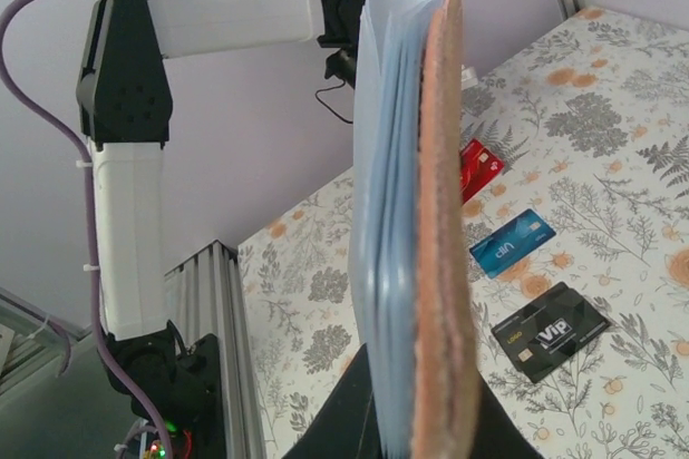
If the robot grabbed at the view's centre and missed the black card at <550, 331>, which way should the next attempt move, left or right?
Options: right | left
right
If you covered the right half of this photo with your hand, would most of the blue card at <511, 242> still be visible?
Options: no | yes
no
